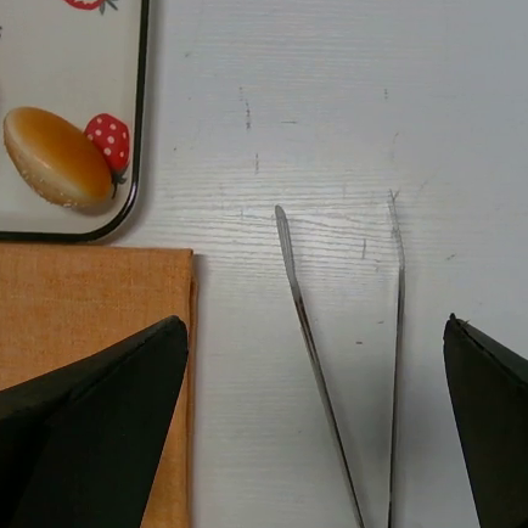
Question: Would the round golden bun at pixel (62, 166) get closer to the centre if the camera's view shifted right?
Answer: no

Question: If the round golden bun were removed, would the number of items to the left of the gripper, from the camera's view, go down?
Answer: yes

Question: With the camera turning rightward, would whatever is at the centre of the current view leave the shot earlier or later than the plate at pixel (49, 46)?
Answer: later

